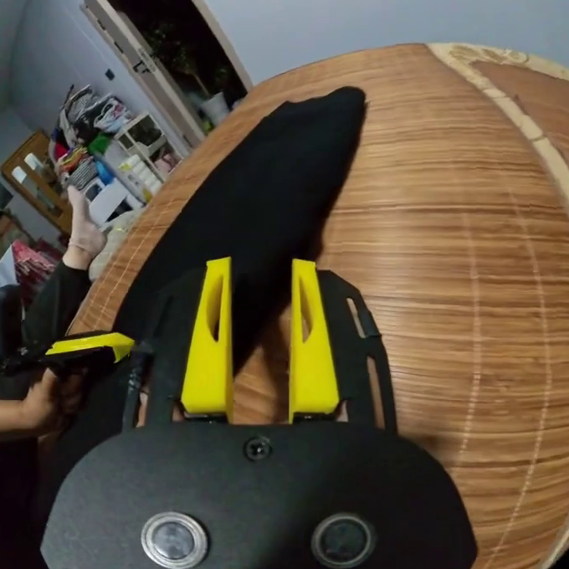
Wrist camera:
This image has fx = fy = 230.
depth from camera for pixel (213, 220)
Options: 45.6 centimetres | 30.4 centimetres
30.4 centimetres
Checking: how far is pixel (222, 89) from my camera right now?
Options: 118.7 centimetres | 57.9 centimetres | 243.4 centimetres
243.4 centimetres
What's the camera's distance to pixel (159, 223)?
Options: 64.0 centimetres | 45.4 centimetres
45.4 centimetres
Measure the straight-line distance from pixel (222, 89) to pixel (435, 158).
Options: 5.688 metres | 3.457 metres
3.457 metres
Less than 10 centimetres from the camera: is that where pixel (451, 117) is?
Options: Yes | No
No
